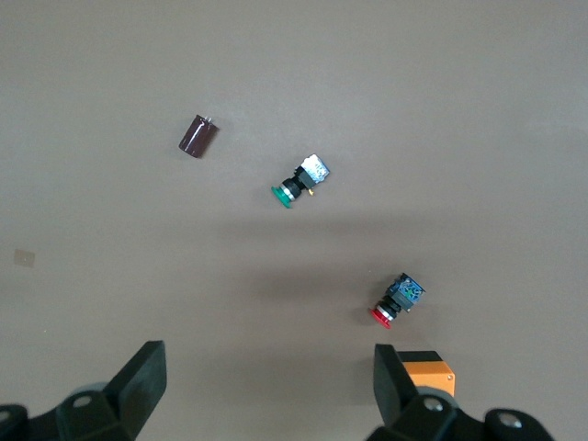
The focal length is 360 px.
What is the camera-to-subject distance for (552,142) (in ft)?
1.638

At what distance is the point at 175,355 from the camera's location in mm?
545

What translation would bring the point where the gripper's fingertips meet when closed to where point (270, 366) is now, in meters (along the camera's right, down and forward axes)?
(-0.029, 0.164, 0.385)

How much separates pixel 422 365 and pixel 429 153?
11.97 inches

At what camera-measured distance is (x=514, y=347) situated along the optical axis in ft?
1.789

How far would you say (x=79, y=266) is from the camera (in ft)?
1.719

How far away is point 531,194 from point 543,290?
14.9cm

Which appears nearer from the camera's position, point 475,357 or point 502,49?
point 502,49

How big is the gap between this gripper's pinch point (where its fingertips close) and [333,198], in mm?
364

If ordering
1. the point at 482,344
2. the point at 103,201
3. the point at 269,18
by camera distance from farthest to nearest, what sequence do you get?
the point at 482,344 → the point at 103,201 → the point at 269,18

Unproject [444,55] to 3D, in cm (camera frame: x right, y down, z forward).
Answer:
(20.2, -22.7, 48.1)

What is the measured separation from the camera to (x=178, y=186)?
1.663ft

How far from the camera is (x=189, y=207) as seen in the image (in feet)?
1.677

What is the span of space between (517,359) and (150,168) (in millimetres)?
625

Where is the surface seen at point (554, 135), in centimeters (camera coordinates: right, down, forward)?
(36.5, -12.2, 49.8)

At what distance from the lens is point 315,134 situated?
1.629 feet

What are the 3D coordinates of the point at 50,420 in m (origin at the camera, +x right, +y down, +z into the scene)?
(-0.072, 0.058, 0.103)

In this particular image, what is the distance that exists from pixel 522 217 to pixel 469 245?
87 millimetres

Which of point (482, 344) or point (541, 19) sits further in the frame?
point (482, 344)

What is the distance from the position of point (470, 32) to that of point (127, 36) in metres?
0.465

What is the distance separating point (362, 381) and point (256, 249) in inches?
10.49

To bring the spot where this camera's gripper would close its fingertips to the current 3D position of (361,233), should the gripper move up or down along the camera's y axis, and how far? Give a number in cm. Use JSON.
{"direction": "up", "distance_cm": 4.2}

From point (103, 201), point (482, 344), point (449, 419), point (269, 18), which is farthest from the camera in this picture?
point (482, 344)

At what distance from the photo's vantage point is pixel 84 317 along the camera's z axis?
21.10 inches

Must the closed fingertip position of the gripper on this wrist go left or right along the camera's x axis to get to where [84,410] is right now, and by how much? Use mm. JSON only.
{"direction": "left", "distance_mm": 50}

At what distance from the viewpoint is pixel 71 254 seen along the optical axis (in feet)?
1.709
